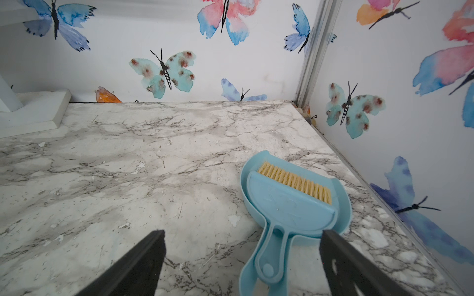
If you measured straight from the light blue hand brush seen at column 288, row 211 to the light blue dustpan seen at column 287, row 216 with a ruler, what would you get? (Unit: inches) ~0.3 inches
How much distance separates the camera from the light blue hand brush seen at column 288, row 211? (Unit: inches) ~7.6 inches
